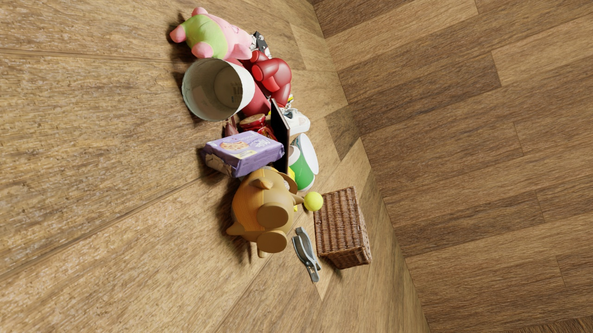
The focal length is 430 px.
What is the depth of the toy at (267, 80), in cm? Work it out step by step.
Endpoints: (252, 51), (287, 101)
True size ≈ 17.6 cm
Apparent size = √((287 - 252)² + (101 - 51)²) = 61 px
Distance from the camera = focal length × true size / apparent size = 430 × 17.6 / 61 = 124.1 cm
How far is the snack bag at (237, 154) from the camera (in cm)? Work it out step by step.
Endpoints: (205, 164), (282, 144)
True size ≈ 17.6 cm
Apparent size = √((282 - 205)² + (164 - 144)²) = 80 px
Distance from the camera = focal length × true size / apparent size = 430 × 17.6 / 80 = 94.6 cm
